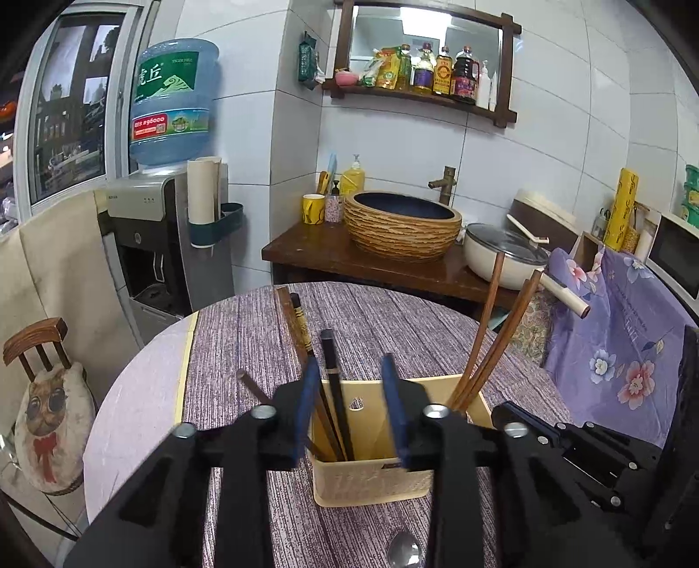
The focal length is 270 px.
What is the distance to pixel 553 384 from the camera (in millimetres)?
394

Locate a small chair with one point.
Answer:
(39,393)

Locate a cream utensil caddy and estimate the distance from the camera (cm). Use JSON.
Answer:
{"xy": [371, 476], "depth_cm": 16.5}

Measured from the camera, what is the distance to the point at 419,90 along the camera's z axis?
0.748 metres

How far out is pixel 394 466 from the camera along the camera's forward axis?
0.154 metres

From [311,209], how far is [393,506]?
0.952 m

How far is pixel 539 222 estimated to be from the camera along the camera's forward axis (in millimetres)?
736

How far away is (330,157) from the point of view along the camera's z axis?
1.019 metres

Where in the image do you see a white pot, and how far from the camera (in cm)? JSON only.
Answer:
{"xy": [515, 275], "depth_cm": 63.6}

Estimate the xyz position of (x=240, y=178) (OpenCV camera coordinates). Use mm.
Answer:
(-345, -361, 742)

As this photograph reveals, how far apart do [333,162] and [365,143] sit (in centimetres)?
15.3

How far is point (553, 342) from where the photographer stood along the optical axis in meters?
0.617

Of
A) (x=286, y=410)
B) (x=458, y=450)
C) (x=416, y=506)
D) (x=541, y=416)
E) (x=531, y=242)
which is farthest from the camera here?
(x=531, y=242)

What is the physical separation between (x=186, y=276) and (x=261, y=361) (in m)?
0.455

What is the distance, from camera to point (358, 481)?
0.558 feet

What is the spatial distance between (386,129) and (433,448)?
1115mm

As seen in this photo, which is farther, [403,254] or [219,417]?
[403,254]

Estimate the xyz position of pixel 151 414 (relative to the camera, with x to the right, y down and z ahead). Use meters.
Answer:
(-0.280, 0.171, 0.272)

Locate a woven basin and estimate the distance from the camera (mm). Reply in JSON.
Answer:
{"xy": [402, 227], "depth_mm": 688}

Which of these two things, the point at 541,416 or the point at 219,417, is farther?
the point at 541,416

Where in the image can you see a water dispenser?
(162, 227)

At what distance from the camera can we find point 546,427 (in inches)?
4.37

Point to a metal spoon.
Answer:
(404, 548)
